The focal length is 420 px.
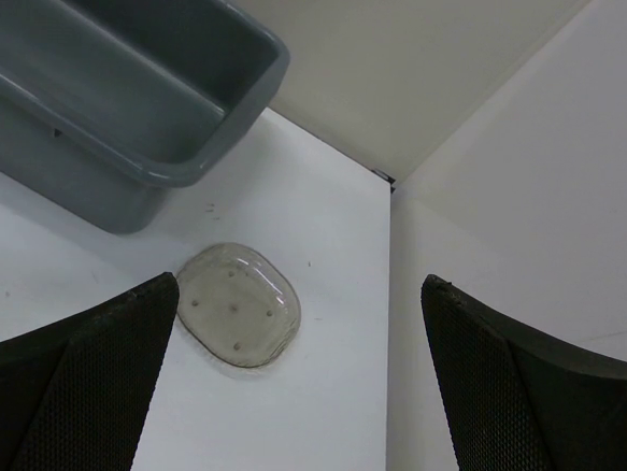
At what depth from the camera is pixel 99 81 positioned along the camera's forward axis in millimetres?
565

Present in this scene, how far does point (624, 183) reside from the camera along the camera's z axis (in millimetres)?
399

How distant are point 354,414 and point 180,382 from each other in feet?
0.663

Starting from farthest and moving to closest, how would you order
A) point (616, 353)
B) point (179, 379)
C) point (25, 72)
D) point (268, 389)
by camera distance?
point (25, 72)
point (268, 389)
point (179, 379)
point (616, 353)

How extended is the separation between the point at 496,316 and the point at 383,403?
1.472ft

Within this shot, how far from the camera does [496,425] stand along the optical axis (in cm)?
8.8

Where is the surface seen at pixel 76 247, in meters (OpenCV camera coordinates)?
(-0.237, 0.012, 0.421)

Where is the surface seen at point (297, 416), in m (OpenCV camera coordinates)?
(-0.017, 0.190, 0.444)

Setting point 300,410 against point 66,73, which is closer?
point 300,410

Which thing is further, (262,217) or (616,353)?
(262,217)

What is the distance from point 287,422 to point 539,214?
361 millimetres

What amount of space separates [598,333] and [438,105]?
0.491 meters

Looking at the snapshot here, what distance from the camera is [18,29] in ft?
1.763

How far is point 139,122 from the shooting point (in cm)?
56.1

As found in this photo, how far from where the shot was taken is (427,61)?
684 millimetres

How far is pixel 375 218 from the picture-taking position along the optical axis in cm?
73.0

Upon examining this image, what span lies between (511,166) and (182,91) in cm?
49.3

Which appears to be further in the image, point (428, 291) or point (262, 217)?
point (262, 217)

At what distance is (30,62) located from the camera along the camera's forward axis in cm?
51.7

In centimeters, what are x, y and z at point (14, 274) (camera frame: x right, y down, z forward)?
(-26.8, 3.5, 37.5)

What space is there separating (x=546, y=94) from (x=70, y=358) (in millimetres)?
645

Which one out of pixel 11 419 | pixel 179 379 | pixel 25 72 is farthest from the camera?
pixel 25 72

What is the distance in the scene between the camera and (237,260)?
20.36 inches
